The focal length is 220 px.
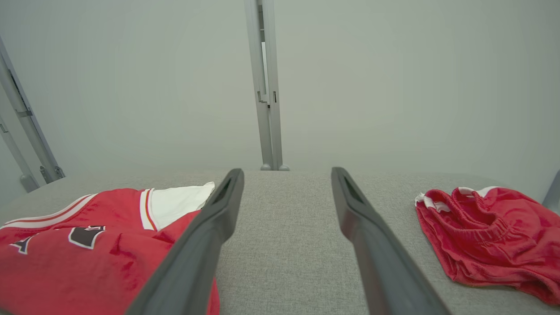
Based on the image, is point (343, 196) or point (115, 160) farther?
point (115, 160)

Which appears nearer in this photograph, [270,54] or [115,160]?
[270,54]

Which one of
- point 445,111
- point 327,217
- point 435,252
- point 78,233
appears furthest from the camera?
point 445,111

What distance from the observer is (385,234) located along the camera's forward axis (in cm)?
7.0

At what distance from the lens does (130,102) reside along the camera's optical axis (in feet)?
2.649

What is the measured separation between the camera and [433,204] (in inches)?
12.11

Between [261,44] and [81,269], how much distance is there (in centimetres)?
66.3

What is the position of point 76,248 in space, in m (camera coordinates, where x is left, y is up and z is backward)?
(0.211, -0.094, -0.220)

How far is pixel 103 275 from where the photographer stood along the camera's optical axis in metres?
0.206

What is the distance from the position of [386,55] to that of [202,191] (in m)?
0.602

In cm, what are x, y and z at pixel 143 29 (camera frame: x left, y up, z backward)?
(44.2, 41.4, -69.7)

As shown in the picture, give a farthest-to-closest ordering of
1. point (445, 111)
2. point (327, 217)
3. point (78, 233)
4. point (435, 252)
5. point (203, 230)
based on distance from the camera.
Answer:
point (445, 111), point (327, 217), point (435, 252), point (78, 233), point (203, 230)

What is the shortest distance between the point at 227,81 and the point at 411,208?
2.069 ft

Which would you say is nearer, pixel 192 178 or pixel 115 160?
pixel 192 178

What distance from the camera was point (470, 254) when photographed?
0.237m

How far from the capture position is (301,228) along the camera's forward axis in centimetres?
31.0

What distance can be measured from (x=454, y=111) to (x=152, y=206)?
815mm

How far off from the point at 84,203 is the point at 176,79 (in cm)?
52.7

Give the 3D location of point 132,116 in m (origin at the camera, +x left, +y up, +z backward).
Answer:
(0.564, 0.156, -0.829)

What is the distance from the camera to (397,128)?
0.693 metres

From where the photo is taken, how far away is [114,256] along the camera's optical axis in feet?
0.685

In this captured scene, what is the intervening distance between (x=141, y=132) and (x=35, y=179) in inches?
22.96

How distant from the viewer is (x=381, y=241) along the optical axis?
0.227ft
